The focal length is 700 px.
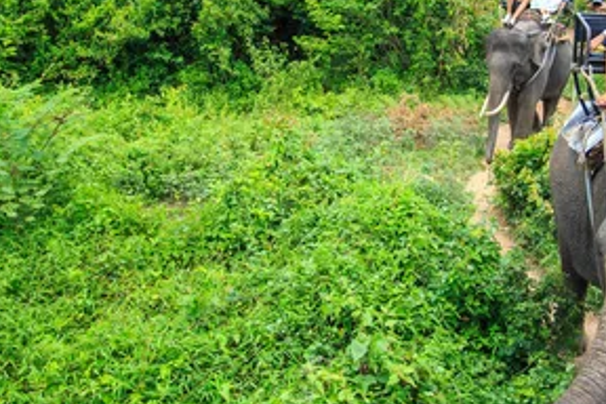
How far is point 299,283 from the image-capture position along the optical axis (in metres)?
4.88

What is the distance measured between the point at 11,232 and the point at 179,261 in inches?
57.9

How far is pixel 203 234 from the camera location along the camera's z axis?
20.6 ft

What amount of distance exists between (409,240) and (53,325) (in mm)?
2549

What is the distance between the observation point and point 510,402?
3875mm

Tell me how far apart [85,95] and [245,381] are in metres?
6.89

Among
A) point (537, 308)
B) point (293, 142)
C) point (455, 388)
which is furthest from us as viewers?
point (293, 142)

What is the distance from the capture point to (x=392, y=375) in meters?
3.42

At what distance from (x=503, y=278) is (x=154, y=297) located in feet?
8.43

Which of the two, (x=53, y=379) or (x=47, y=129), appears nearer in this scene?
(x=53, y=379)

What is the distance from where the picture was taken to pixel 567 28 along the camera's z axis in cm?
999

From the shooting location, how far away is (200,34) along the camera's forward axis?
456 inches

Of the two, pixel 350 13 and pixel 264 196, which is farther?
pixel 350 13

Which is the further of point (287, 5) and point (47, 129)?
point (287, 5)

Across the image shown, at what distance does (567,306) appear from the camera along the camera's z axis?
4846 millimetres

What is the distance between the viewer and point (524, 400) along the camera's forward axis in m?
3.87

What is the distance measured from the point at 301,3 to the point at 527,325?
31.6 ft

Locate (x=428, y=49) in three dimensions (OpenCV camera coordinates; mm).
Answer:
(2387, -2906, 12989)

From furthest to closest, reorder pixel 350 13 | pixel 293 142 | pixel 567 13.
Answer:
pixel 350 13 > pixel 567 13 > pixel 293 142

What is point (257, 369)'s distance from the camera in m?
4.39

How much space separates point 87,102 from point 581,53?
7902 millimetres

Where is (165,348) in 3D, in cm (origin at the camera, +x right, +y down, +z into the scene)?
(-84, 91, 469)

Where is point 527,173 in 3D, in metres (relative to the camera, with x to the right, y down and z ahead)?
(2.38, -0.30, 7.21)
